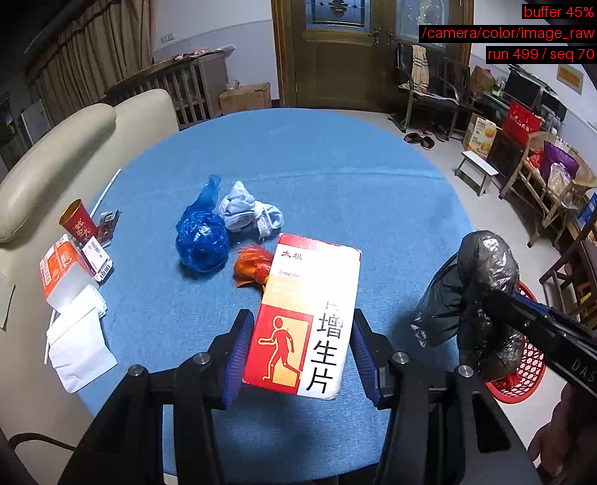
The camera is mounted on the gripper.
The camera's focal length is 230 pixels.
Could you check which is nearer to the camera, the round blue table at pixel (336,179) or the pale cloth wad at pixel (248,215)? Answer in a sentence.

The pale cloth wad is in front.

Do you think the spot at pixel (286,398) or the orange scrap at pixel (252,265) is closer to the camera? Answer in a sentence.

The spot at pixel (286,398) sits closer.

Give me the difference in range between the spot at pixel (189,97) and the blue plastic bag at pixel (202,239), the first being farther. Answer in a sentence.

It's 124.0cm farther away.

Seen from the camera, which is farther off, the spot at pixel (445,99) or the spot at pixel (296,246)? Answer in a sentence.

The more distant is the spot at pixel (445,99).

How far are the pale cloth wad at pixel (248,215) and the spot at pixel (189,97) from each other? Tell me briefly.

Estimated: 200.0cm.

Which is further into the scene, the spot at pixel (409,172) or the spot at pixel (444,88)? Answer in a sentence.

The spot at pixel (444,88) is the farther one.

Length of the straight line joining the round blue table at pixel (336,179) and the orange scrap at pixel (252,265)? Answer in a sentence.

That's roughly 21.9cm.

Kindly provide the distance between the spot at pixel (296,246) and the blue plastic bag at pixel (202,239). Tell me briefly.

~15.3cm

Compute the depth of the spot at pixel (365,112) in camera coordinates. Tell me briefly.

Depth: 213.7cm.

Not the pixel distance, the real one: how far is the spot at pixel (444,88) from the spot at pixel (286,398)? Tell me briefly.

Just about 289.1cm.

